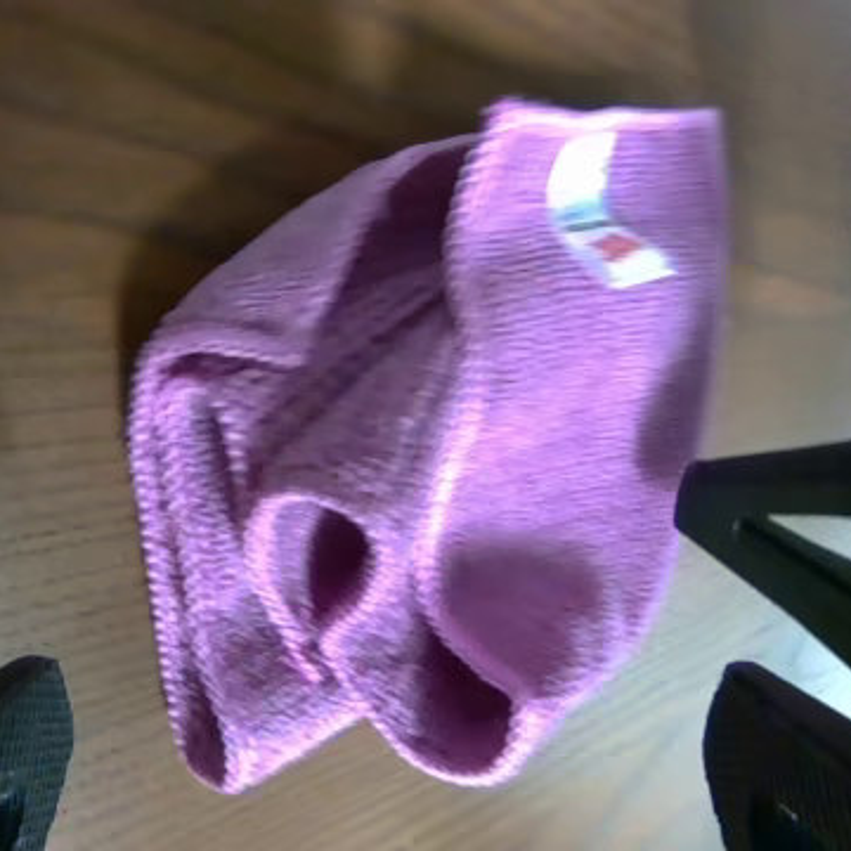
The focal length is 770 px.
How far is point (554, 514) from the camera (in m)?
0.18
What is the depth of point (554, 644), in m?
0.17
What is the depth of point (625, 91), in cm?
21.9
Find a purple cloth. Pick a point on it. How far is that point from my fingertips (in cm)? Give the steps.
Where the fingertips would meet: at (375, 698), depth ≈ 9.5 cm
Purple cloth: at (414, 412), depth ≈ 12.8 cm
Forward = object depth − fingertip depth = 12.8 − 9.5 = 3.3 cm
Right of the fingertips ≈ 0.6 cm
Down from the fingertips ≈ -3.6 cm
Straight-line distance = √(forward² + right² + down²) = √(3.3² + 0.6² + (-3.6)²) = 4.9 cm
